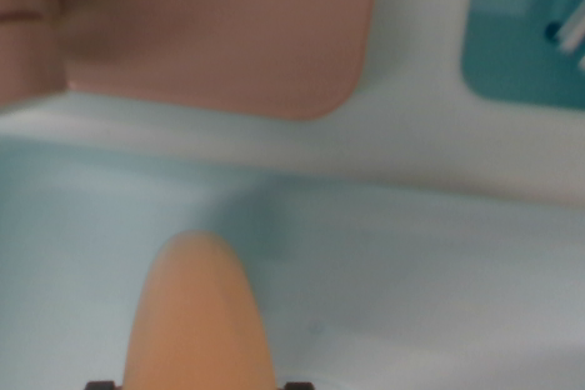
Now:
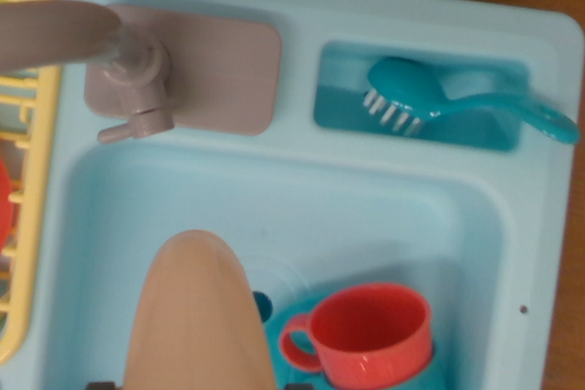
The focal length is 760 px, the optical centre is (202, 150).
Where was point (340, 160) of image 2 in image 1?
[535, 184]
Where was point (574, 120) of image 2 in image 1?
out of view
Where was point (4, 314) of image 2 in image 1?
out of view
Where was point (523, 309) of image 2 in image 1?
out of view
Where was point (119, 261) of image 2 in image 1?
[8, 387]
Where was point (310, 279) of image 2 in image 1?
out of view
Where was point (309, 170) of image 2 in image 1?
[407, 197]
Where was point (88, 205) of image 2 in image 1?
out of view
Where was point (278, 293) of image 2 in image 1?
out of view
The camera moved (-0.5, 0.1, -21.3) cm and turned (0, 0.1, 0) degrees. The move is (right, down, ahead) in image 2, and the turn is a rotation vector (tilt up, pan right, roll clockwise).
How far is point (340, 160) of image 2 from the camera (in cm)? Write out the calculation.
Same point in image 1: (535, 184)
Lens distortion: small
Without the rotation = (535, 184) rotated by (0, -0.1, 0) degrees = (533, 184)
Parallax in x = 533 - 340 = 193 px
Pixels from centre = 533 - 202 = 331 px
Depth = (focal length * move right - pixels from centre * move ahead) / parallax = (760 * (-0.5) - 331 * (-21.3)) / 193 = (-380 - (-7050.3)) / 193 = 6670.3 / 193 = 34.6 cm
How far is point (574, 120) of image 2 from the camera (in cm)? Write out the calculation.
Same point in image 1: out of view, so can't triangulate
Depth by eye ~ 34.6 cm
